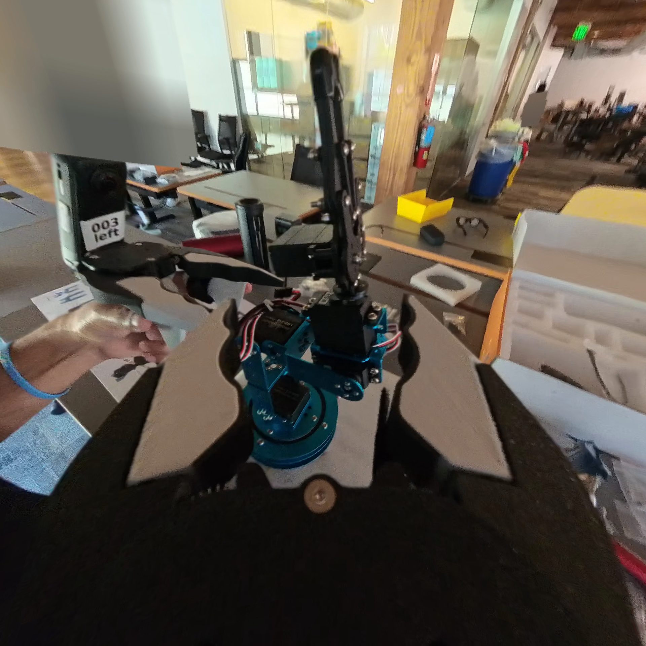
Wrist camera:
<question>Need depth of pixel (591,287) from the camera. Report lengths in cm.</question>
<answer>Approximately 51.4 centimeters.</answer>
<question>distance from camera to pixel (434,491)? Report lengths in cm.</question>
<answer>Approximately 6.5 centimeters.</answer>
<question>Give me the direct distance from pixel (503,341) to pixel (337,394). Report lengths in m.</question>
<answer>Approximately 0.334 meters.</answer>
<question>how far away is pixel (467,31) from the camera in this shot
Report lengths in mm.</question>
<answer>Approximately 2842 millimeters.</answer>
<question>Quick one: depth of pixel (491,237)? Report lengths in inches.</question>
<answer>Approximately 59.0 inches.</answer>
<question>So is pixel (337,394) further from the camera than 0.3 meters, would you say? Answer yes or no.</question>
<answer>No.</answer>
